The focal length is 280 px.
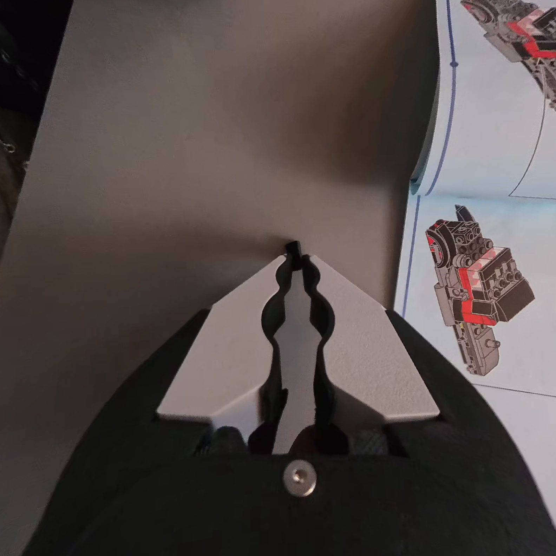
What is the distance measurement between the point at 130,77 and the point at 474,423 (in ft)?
0.768

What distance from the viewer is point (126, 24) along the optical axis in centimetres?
17.9

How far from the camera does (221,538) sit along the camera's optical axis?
0.142 ft

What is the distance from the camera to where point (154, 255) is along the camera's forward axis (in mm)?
176

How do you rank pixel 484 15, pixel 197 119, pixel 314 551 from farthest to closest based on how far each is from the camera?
pixel 197 119
pixel 484 15
pixel 314 551

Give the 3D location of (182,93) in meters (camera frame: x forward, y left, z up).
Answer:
(0.172, 0.054, 0.108)

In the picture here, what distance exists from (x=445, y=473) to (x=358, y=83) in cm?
17.4

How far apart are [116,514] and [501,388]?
0.541ft

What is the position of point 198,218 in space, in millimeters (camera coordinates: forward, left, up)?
(170, 45, 35)

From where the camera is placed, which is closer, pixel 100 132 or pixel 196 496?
pixel 196 496

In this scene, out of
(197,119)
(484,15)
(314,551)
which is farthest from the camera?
(197,119)

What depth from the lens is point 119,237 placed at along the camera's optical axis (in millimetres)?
181

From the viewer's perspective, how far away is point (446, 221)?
0.139 metres

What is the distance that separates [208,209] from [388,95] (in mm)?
116

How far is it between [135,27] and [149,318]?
173 millimetres

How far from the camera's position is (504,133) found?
0.102 metres

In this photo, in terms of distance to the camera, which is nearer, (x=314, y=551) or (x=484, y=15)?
(x=314, y=551)

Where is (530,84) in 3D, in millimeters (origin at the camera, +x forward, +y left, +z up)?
(101, -96, 74)

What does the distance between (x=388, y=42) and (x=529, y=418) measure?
0.677 ft

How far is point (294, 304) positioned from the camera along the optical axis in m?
0.158

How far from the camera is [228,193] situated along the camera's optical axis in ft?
0.546

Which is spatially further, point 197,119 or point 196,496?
point 197,119

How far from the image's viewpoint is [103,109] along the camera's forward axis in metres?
0.183
